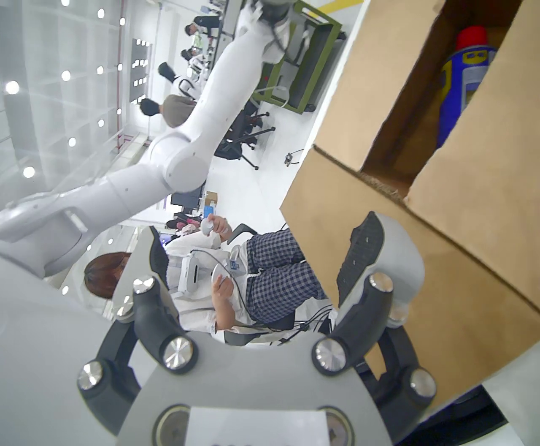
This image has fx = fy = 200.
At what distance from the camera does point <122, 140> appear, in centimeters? 542.3
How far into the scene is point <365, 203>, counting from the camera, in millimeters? 206
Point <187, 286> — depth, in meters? 0.840
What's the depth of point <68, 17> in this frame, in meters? 3.394
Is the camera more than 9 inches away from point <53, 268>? Yes.
